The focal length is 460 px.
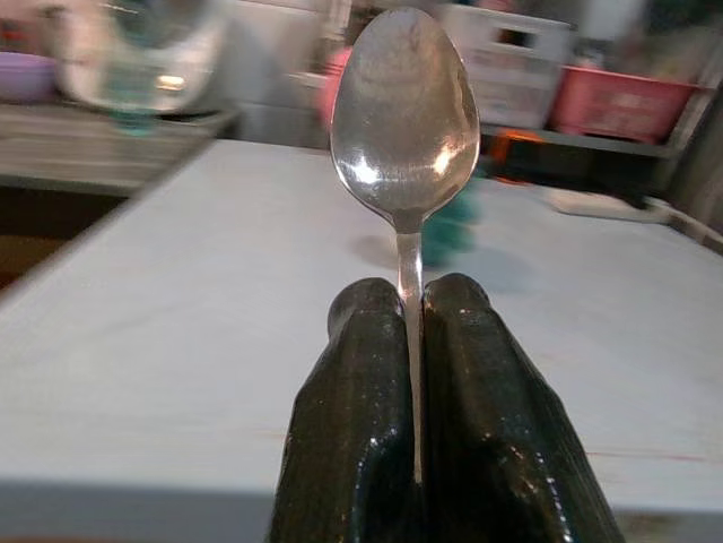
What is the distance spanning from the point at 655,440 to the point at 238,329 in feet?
0.87

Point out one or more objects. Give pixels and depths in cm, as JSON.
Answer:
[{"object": "metal spoon", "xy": [406, 113], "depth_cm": 12.3}]

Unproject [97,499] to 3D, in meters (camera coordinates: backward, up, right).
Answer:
(-0.193, -0.100, -0.112)

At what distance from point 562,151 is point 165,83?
0.81 meters

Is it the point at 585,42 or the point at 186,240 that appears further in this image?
the point at 585,42

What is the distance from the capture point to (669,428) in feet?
0.91

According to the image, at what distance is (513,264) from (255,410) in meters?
0.33

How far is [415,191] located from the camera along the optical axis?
0.391ft

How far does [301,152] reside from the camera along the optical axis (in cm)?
83.1

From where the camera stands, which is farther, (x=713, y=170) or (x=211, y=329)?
(x=713, y=170)

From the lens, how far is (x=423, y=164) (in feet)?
0.39

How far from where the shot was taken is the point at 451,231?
0.39 meters

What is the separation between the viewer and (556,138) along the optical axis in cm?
90.4

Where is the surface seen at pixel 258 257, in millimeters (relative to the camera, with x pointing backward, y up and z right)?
(-411, 5, -93)

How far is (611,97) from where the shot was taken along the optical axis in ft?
2.88

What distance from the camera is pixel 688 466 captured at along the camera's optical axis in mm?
251

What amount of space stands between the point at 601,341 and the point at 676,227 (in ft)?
1.67
